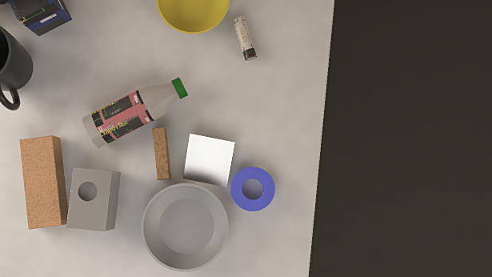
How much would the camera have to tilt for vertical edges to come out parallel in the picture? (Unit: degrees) 84 deg
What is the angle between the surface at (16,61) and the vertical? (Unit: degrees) 3 deg
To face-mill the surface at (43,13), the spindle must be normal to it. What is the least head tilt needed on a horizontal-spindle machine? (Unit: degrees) 0 deg
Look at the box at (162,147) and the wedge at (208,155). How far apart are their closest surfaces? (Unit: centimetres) 2cm
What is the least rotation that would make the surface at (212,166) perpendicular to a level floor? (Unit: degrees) 67 deg
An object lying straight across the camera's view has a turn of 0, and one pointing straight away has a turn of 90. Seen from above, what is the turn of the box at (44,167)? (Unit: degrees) 82 deg
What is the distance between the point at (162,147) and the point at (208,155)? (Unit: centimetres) 7cm
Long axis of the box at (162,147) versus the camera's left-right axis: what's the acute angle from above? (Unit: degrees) 84 deg
